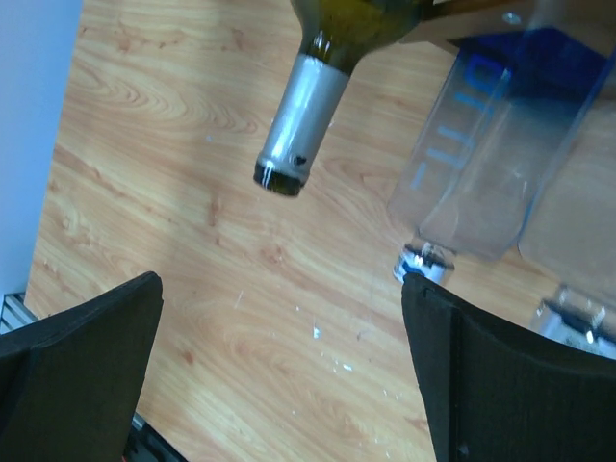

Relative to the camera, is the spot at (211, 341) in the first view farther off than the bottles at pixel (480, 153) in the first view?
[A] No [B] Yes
B
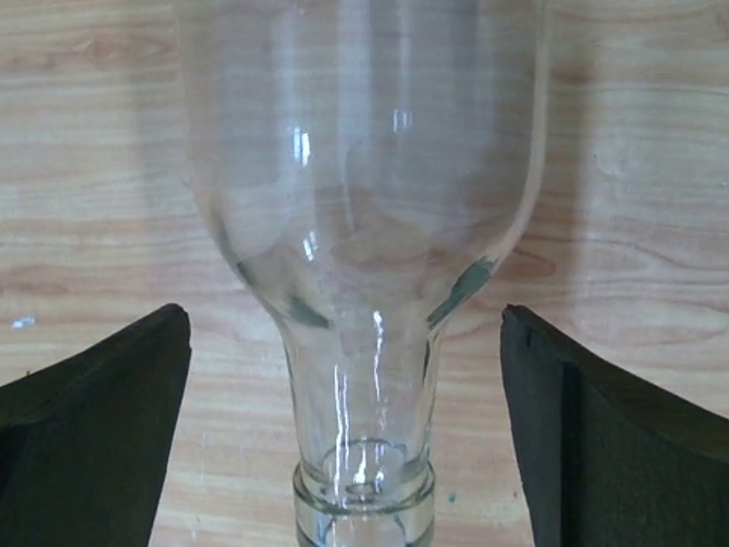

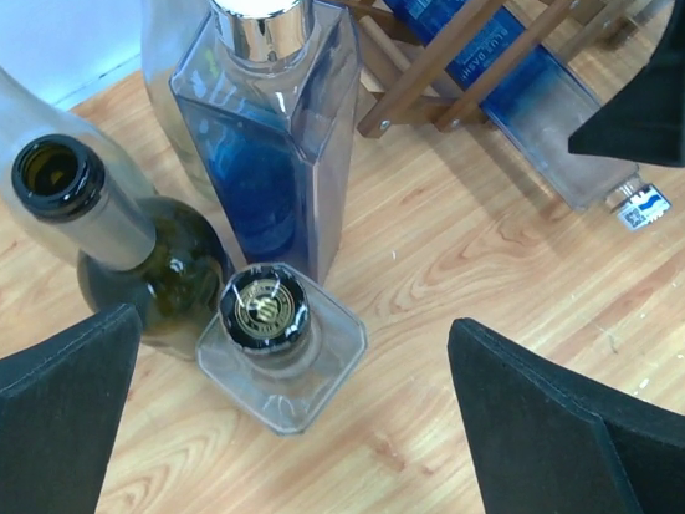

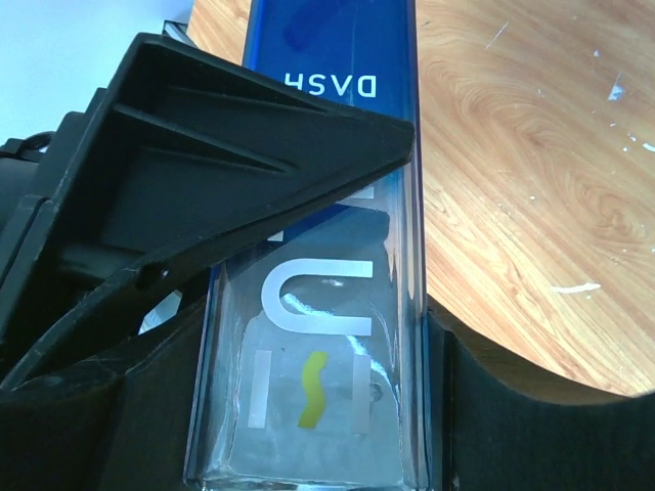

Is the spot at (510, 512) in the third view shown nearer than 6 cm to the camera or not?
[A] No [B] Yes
A
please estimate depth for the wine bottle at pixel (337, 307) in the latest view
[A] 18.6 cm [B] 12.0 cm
B
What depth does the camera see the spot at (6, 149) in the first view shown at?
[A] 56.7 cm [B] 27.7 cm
A
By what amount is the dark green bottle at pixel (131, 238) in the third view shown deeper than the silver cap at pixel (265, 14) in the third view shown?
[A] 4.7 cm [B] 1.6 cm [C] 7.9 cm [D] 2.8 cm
A
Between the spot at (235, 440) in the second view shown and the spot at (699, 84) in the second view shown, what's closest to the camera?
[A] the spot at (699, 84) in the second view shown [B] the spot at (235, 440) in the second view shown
A
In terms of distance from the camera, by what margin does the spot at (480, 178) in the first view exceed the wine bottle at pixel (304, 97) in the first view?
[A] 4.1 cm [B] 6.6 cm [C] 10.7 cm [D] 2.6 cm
A
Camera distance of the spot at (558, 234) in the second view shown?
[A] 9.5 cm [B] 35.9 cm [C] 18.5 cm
C
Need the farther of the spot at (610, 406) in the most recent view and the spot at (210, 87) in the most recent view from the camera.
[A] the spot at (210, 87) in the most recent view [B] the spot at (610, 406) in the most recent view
A
